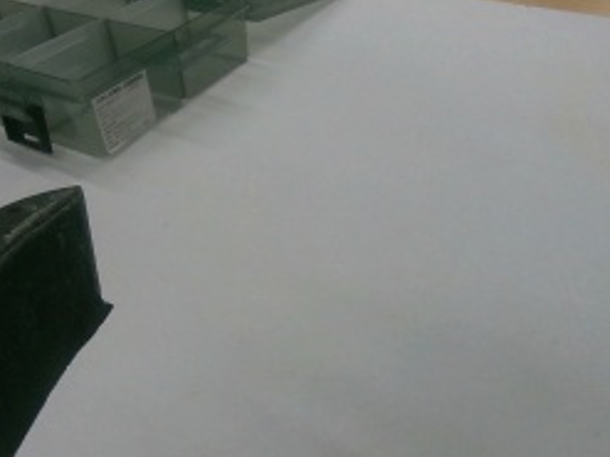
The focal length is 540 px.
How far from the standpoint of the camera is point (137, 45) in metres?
0.283

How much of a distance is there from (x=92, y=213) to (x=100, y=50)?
10.8 cm

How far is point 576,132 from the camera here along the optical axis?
25.6 cm

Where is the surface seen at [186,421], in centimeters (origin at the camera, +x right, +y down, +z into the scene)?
(-3.4, 5.6, 15.8)

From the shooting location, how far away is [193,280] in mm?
199

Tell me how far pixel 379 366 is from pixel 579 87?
0.214 m

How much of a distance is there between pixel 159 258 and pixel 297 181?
7.0 cm

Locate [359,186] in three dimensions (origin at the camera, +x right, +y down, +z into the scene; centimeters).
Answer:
(2.4, -1.9, 23.5)

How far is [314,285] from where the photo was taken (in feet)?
0.637

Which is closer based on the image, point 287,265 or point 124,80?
point 287,265

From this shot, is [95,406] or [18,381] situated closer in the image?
[18,381]

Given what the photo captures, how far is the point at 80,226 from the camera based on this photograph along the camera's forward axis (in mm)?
84

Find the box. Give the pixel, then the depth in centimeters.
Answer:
(104,104), 24.3 centimeters

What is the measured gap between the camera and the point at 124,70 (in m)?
0.248

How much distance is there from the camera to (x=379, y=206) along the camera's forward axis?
225 mm

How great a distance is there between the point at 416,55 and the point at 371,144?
0.340 ft

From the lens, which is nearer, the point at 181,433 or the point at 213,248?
the point at 181,433

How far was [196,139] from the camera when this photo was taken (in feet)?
0.890
